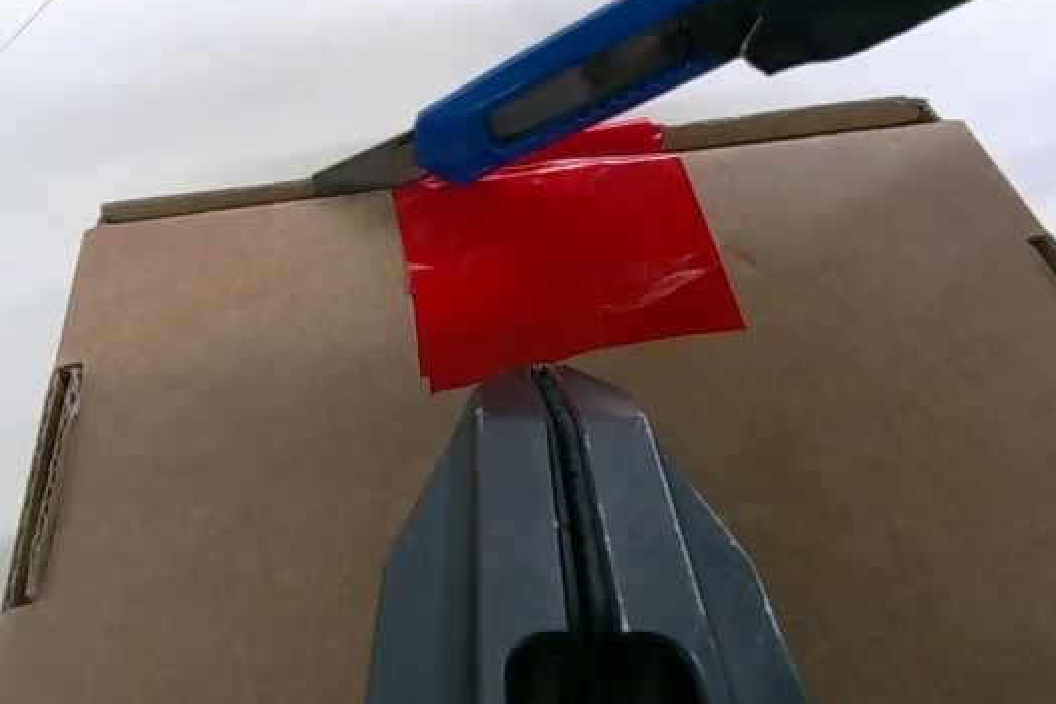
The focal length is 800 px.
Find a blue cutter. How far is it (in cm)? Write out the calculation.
Position in the image: (588, 61)
Opposite edges: (549, 41), (594, 124)
Apparent size = √((594 − 549)² + (124 − 41)²) = 94 px
True size ≈ 1.4 cm
Depth = focal length × true size ÷ apparent size = 800 × 1.4 ÷ 94 = 11.9 cm
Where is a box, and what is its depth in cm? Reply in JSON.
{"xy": [302, 523], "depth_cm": 10.0}
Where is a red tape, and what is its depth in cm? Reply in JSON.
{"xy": [568, 270], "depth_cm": 12.6}
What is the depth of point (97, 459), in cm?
10.9
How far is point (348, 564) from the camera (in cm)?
9.5
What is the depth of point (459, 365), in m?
0.112
